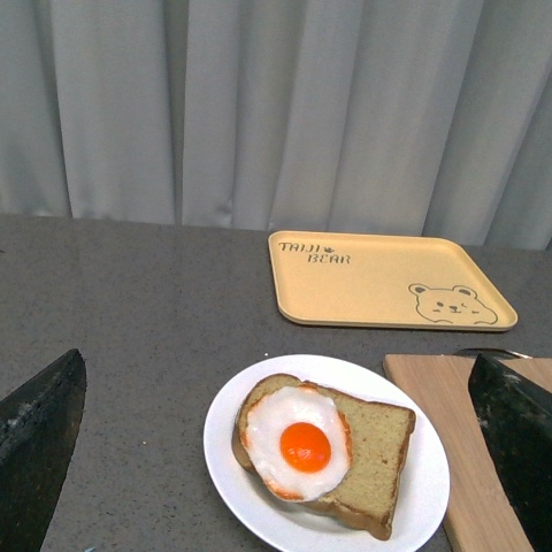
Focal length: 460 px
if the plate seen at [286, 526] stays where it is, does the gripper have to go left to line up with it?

No

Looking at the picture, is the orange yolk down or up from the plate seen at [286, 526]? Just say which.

up

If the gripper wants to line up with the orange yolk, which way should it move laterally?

right

